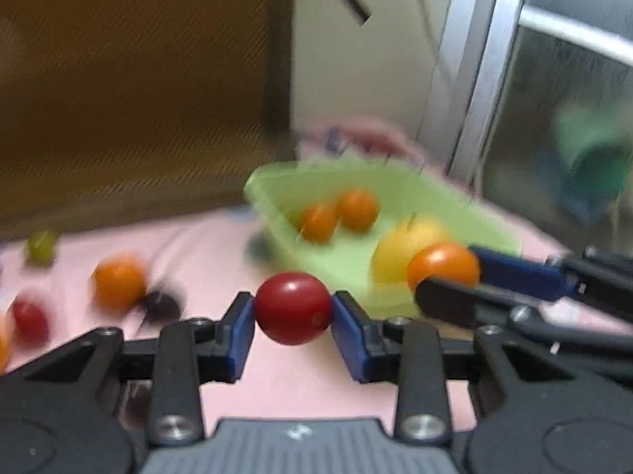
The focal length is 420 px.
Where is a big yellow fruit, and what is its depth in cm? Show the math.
Location: (418, 232)
Edges: (372, 279), (435, 220)
Size in the image = sqrt((435 - 372)^2 + (279 - 220)^2) = 86 px
Actual size ≈ 5.8 cm
Depth = focal length * actual size / size in the image = 420 * 5.8 / 86 = 28.3 cm
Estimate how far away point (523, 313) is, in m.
0.13
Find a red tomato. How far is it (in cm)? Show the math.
Location: (293, 306)
Edges: (253, 308), (332, 308)
Size in the image = 332 - 253 = 79 px
Actual size ≈ 2.5 cm
Depth = focal length * actual size / size in the image = 420 * 2.5 / 79 = 13.3 cm
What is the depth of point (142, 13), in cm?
33.1
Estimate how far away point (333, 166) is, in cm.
37.3
